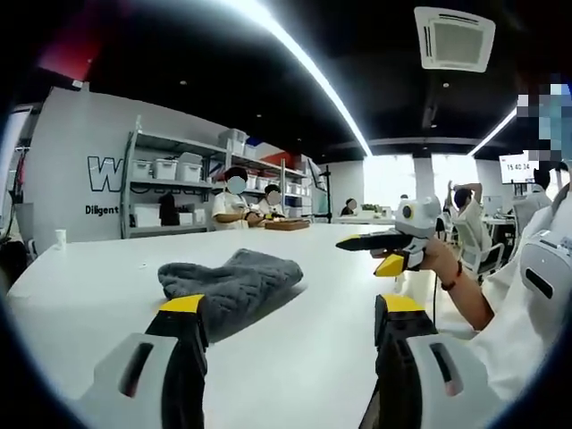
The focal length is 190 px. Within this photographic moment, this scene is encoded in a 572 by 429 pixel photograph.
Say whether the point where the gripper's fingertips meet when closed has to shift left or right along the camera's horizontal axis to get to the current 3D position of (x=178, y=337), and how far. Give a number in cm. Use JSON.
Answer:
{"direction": "left", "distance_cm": 4.3}

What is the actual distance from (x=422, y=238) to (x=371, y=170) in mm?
5809

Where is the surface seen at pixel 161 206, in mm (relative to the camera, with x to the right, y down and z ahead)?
(-1702, -91, 2102)

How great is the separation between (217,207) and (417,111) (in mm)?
4077

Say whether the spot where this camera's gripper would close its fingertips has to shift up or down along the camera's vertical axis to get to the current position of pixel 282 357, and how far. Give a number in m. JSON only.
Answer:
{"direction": "down", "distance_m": 0.108}

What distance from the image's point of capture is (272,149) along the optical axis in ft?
15.407

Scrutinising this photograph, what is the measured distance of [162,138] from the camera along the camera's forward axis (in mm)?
1796

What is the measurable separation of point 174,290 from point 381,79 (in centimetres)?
334.7

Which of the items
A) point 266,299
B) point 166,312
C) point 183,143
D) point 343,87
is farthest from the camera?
point 343,87

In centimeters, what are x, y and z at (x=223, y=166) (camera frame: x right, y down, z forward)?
(-115.2, -83.0, 313.1)

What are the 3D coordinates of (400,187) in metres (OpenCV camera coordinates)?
(3.384, -0.802, 4.976)

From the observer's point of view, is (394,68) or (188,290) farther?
(394,68)

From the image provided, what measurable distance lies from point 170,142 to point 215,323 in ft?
8.435

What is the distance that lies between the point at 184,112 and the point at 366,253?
3.368 metres

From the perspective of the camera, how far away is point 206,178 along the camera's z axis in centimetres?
271.3

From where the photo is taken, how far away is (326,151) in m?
5.464

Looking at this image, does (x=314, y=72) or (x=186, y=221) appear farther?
(x=186, y=221)

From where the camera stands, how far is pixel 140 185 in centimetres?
201.5

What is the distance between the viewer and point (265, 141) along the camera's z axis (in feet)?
14.308

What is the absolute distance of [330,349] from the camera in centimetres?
17.6

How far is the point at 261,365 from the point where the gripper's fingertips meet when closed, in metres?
0.114

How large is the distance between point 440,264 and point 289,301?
28.9cm

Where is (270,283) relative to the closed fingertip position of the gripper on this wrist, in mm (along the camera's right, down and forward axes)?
(-27, 61, 161)

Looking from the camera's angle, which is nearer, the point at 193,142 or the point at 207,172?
the point at 193,142

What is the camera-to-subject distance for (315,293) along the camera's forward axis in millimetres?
340

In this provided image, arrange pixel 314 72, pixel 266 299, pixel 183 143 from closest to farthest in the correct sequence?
pixel 266 299
pixel 314 72
pixel 183 143

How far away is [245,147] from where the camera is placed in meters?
3.135
